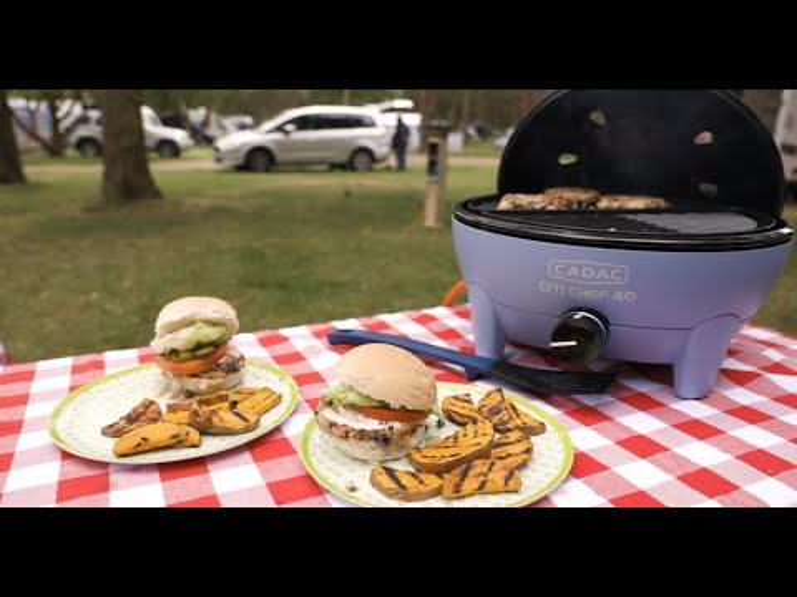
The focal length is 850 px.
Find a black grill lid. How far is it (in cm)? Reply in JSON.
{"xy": [648, 146], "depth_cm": 113.1}
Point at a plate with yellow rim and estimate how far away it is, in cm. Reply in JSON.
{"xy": [359, 473], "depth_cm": 78.5}
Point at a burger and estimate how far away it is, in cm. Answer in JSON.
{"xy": [377, 403], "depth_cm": 82.1}
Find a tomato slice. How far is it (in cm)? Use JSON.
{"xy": [191, 364], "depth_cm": 92.6}
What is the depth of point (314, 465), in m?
0.788
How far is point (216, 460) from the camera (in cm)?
81.7
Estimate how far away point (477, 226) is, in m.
0.993
